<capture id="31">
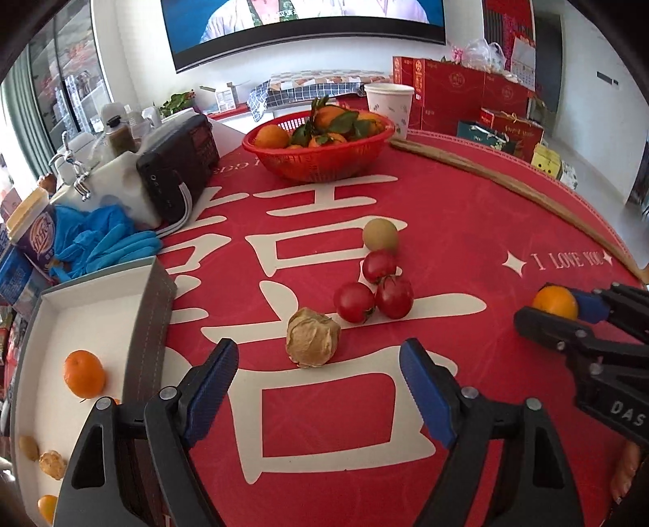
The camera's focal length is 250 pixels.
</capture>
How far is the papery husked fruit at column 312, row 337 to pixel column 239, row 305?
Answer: Pixel column 239, row 305 lies at a distance from the papery husked fruit at column 312, row 337 of about 6.8 centimeters.
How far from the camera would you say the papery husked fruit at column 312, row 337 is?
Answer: The papery husked fruit at column 312, row 337 lies at roughly 11.5 centimeters from the camera.
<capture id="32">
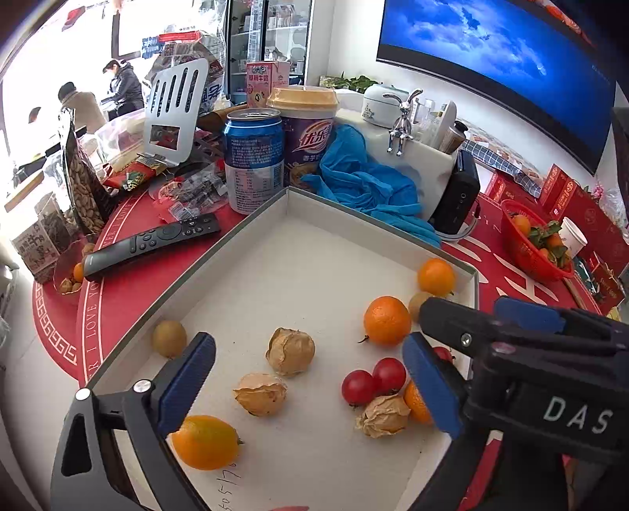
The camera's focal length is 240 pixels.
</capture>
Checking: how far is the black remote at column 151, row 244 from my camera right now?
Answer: In camera coordinates, the black remote at column 151, row 244 has a depth of 19.8 centimeters.
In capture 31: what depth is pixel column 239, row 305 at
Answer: Pixel column 239, row 305 lies at roughly 16.1 centimeters from the camera.
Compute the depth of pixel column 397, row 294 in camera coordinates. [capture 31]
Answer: By my estimate, pixel column 397, row 294 is 13.0 centimeters from the camera.
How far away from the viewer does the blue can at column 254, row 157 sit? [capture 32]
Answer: Relative to the camera, the blue can at column 254, row 157 sits at a depth of 20.6 centimeters.
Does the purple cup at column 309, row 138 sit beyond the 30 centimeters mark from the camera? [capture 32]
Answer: No.
